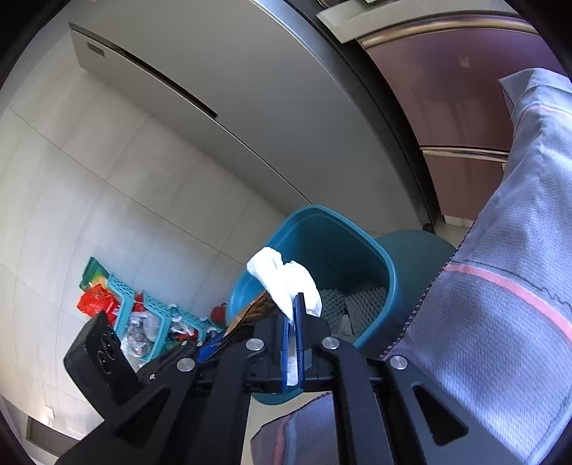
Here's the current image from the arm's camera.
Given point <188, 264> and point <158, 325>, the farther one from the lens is point <188, 264>.
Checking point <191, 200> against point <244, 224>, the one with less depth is point <191, 200>.
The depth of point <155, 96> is sixty-two centimetres.
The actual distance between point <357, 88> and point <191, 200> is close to one hundred one centimetres.
